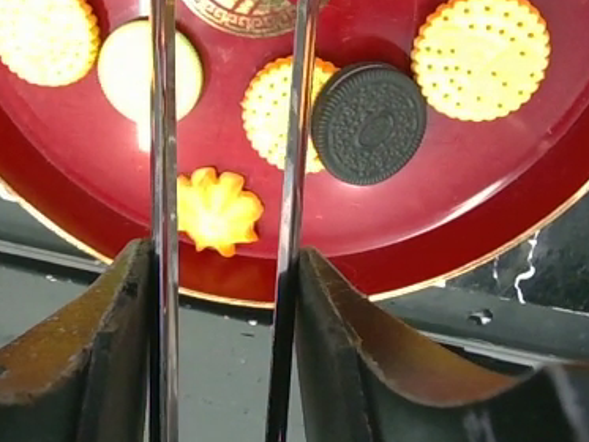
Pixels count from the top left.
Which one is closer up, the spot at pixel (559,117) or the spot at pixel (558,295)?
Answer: The spot at pixel (559,117)
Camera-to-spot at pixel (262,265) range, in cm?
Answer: 29.2 cm
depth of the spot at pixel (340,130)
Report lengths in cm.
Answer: 23.0 cm
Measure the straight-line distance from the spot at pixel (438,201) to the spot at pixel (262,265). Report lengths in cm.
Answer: 8.4 cm
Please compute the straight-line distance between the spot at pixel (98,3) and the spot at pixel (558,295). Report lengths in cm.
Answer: 23.8 cm
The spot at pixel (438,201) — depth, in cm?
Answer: 27.1 cm
